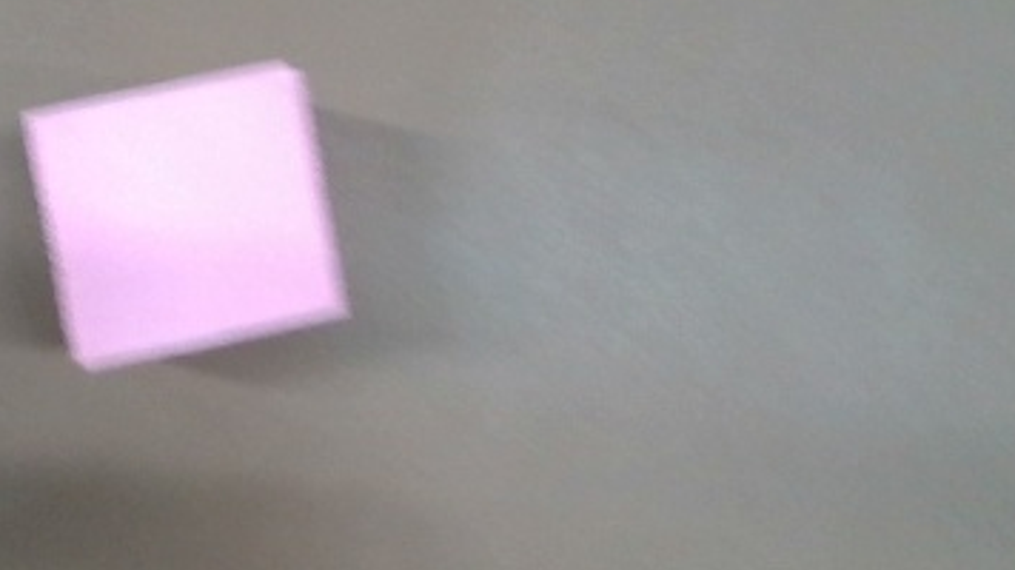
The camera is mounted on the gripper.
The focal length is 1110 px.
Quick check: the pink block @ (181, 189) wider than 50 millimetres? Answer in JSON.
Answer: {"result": true}
